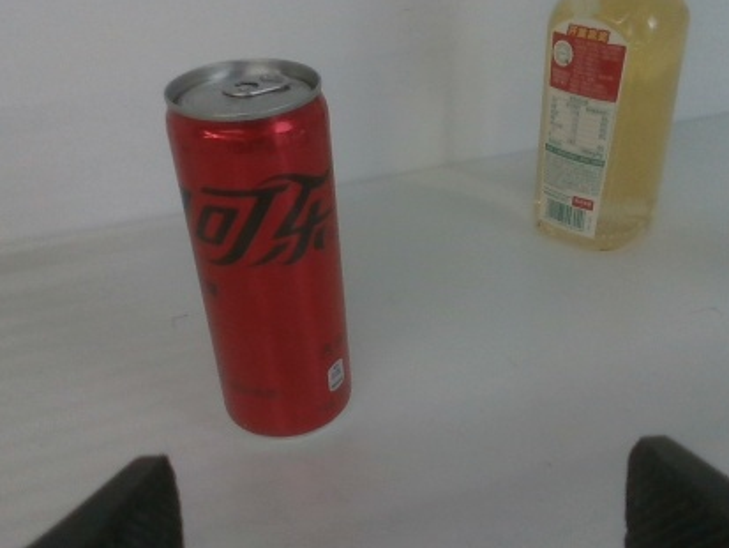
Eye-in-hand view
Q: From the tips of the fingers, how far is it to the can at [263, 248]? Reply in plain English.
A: The can at [263, 248] is located 0.171 m from the end effector's fingertips.
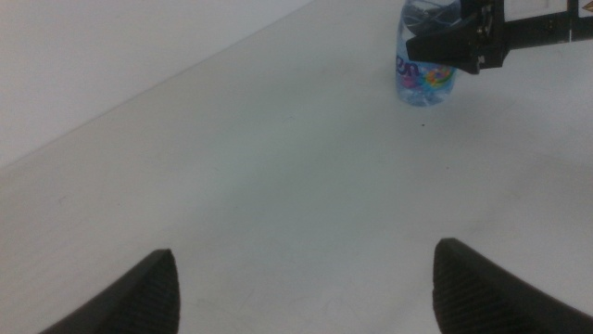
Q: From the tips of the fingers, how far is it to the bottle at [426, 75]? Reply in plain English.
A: The bottle at [426, 75] is located 0.373 m from the end effector's fingertips.
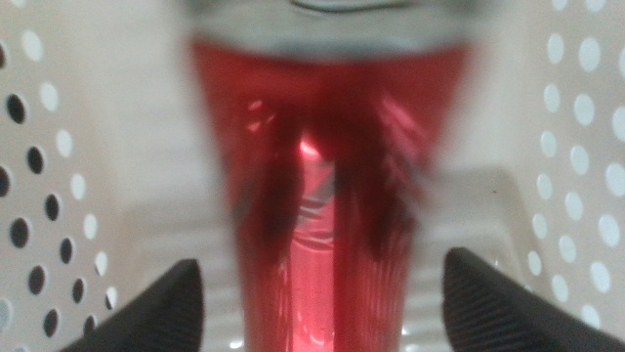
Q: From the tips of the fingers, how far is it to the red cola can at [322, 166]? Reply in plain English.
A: The red cola can at [322, 166] is located 0.088 m from the end effector's fingertips.
